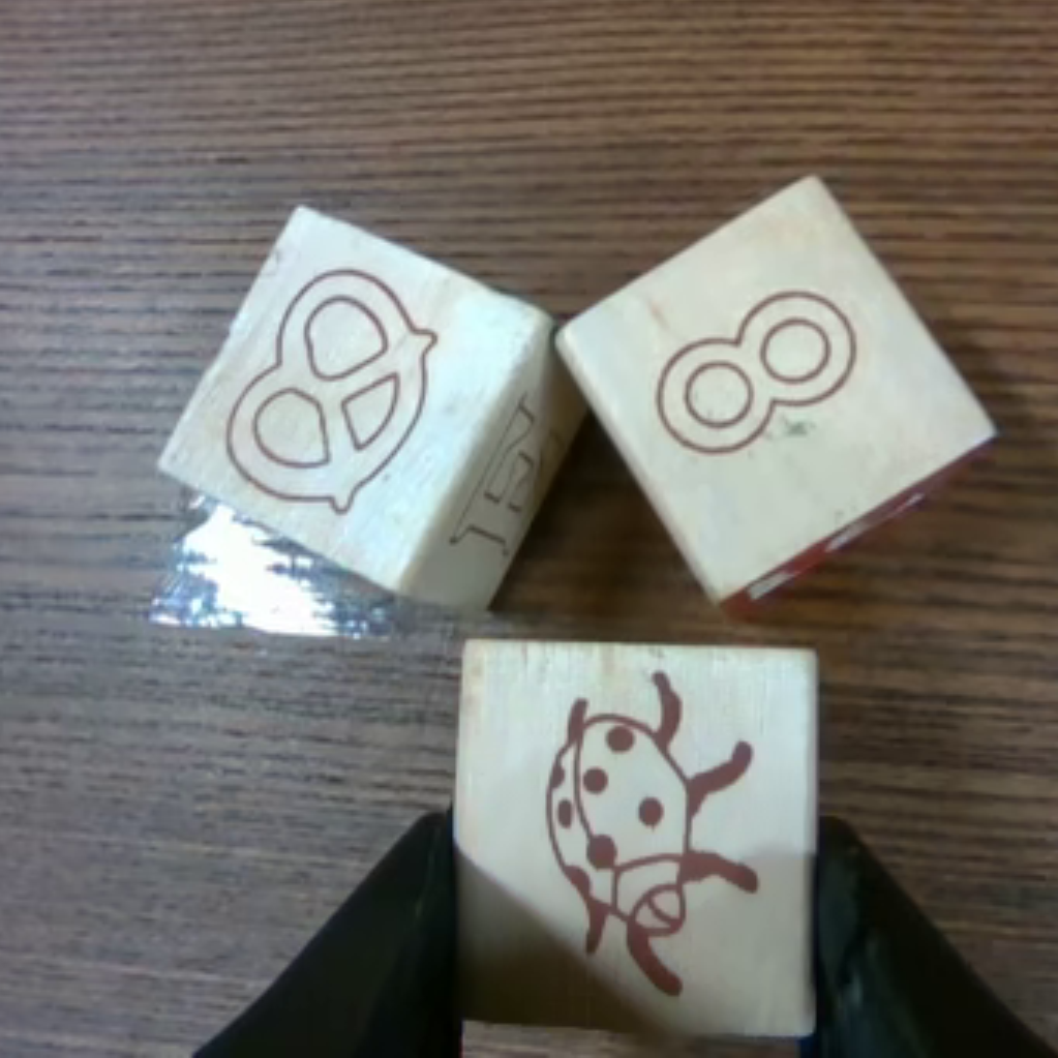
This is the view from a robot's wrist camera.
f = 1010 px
The figure-eight cube seen at (x=774, y=383): how wide? -> About 30 mm
Looking at this photo, what's the depth of the pretzel cube seen at (x=364, y=401)? -> About 97 mm
Now find how far the pretzel cube seen at (x=364, y=401) is from the ladybird cube seen at (x=643, y=795). -> About 45 mm
